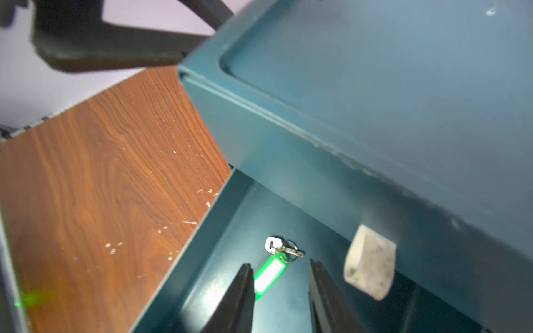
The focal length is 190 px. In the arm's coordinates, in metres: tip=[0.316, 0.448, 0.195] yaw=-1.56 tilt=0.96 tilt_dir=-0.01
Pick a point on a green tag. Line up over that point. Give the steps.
Green tag: pixel (269, 274)
Spot straight below the gripper: (266, 274)
Offset right in the picture ≈ 0.003 m
Offset up in the picture ≈ 0.000 m
Picture right, in the arm's axes = (cos(yaw), sin(yaw)) = (cos(-1.56), sin(-1.56)) = (0.011, -1.000)
Picture up, in the arm's axes = (-sin(yaw), cos(yaw)) = (1.000, 0.011)
Move = offset right × picture right + offset up × picture up = 0.003 × (0.011, -1.000) + 0.000 × (1.000, 0.011) = (0.000, -0.003) m
Target = tip + move = (0.316, 0.448) + (0.000, -0.003) = (0.316, 0.445) m
Length of the move = √(0.000² + (-0.003)²) = 0.003 m
Lined up already (within 0.02 m)? 0.003 < 0.02, so yes
